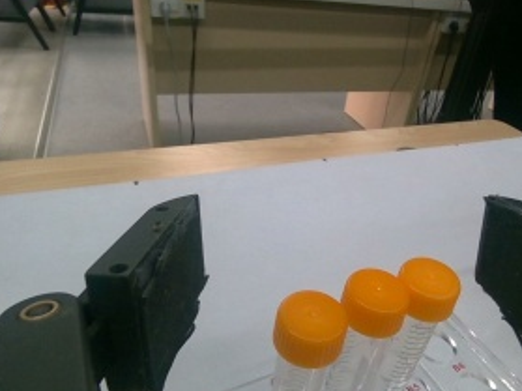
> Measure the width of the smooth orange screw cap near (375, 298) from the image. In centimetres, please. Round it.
2
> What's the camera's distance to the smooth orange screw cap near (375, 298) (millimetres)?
125
